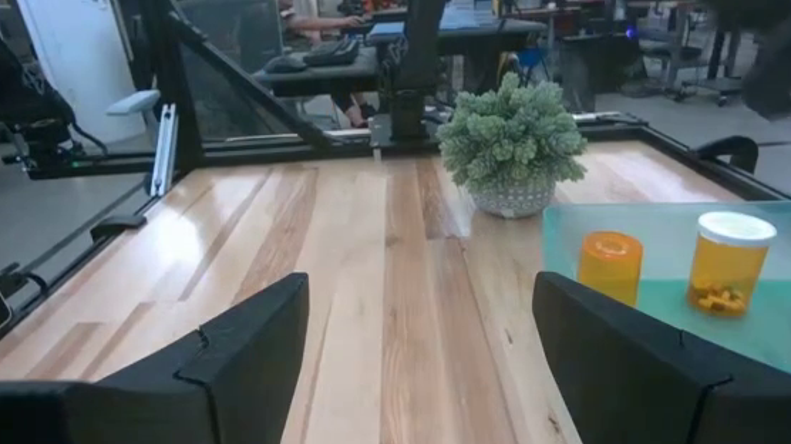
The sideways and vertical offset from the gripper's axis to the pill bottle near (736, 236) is 0.24 metres right and 0.07 metres down.
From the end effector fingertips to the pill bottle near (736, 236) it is 0.32 metres.
